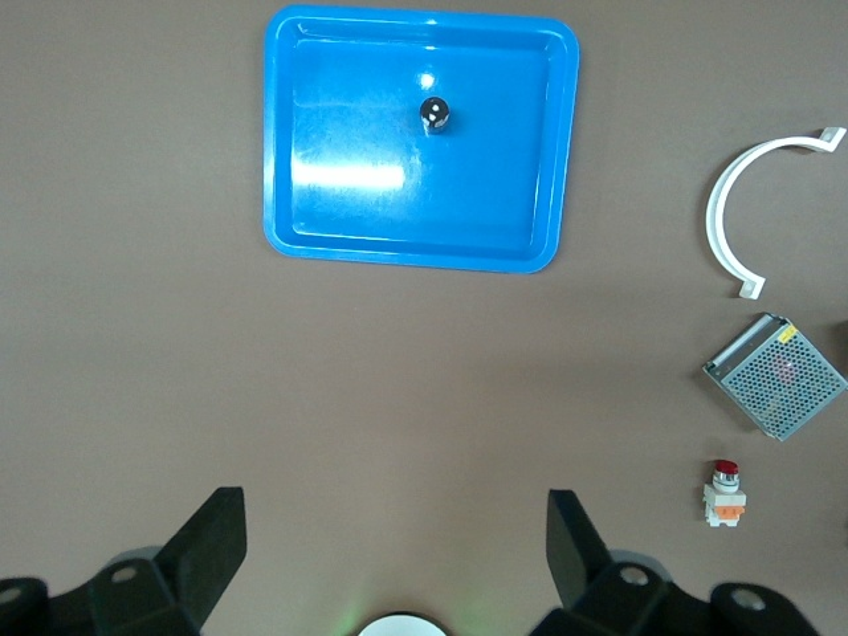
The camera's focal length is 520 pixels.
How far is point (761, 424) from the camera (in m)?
0.605
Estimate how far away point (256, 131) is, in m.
0.586
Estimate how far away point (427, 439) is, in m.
0.653
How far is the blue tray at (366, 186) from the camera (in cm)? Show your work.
True size ≈ 33.3 cm
Edges: (266, 130), (569, 147)
Size in pixels = sqrt((569 - 266)^2 + (147 - 130)^2) = 303 px
Distance = focal length * true size / size in pixels = 520 * 33.3 / 303 = 57.1 cm
